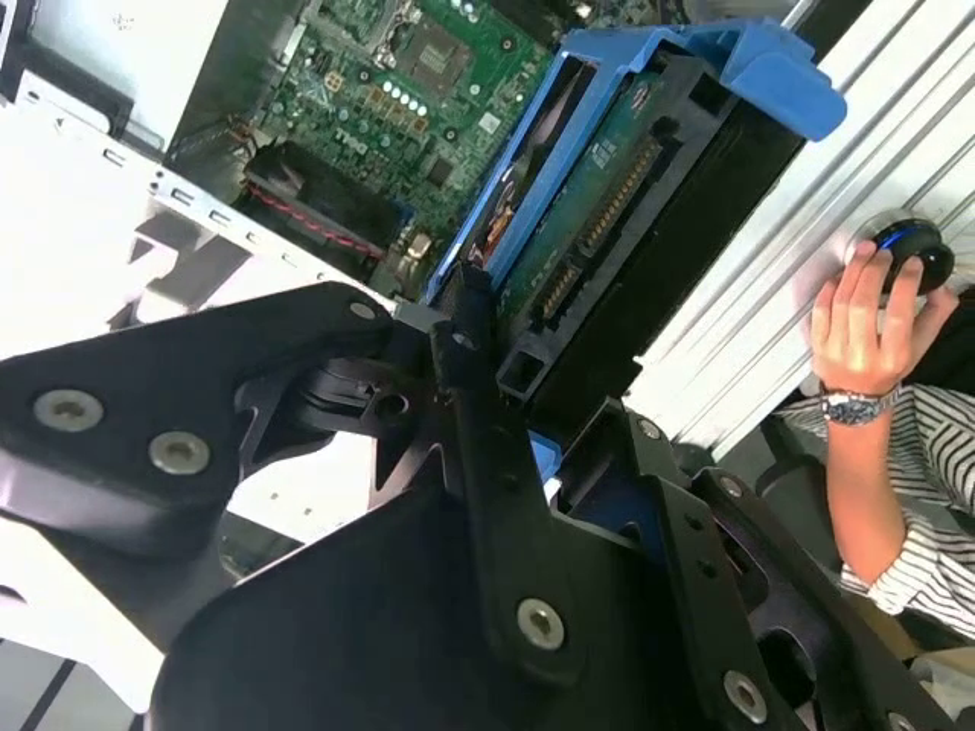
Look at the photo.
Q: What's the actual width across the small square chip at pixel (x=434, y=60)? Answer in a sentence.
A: The width across the small square chip at pixel (x=434, y=60) works out to 1.6 inches.
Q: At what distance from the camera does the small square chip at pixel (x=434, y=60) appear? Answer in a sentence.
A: Looking through the camera, the small square chip at pixel (x=434, y=60) is about 17.1 inches away.
